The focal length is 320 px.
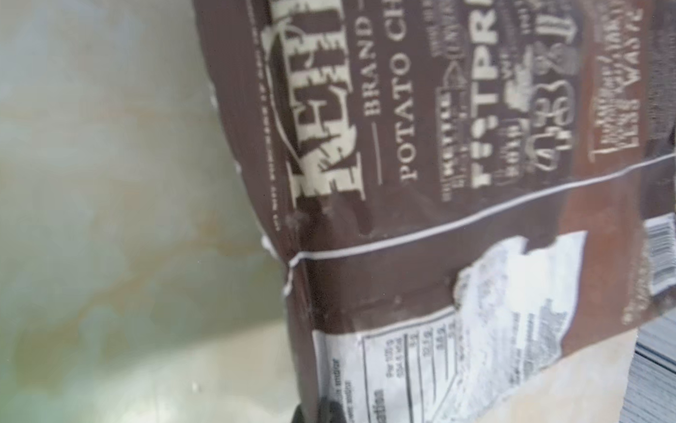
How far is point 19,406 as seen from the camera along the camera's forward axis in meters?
0.08

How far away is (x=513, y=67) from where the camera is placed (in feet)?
0.33

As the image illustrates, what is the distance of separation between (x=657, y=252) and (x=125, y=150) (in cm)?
23.8

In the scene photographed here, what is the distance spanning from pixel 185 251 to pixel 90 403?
4.9 cm

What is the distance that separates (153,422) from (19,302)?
0.05m

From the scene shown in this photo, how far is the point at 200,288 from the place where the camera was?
9.8 cm

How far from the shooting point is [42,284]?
0.08m

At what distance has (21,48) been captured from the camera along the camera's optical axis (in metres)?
0.07

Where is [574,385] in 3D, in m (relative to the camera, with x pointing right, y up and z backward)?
(0.162, -0.112, -0.229)

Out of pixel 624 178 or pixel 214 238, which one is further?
pixel 624 178

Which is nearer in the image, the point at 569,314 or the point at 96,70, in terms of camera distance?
the point at 96,70

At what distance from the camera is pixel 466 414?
4.43 inches

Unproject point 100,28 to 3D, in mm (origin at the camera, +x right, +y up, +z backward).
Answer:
(-58, 42, -77)

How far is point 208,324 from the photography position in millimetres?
101

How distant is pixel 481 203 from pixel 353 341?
0.182 ft

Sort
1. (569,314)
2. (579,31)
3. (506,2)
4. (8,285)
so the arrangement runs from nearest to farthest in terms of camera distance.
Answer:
(8,285) < (506,2) < (579,31) < (569,314)

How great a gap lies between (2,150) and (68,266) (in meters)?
0.03

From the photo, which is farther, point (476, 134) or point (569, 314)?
point (569, 314)

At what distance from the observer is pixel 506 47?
0.318 feet

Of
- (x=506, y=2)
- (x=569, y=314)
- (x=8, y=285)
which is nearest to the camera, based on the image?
(x=8, y=285)

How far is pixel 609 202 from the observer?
0.14 metres

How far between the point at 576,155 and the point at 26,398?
7.48 inches

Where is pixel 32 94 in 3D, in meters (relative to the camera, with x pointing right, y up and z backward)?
(-0.072, 0.026, -0.073)
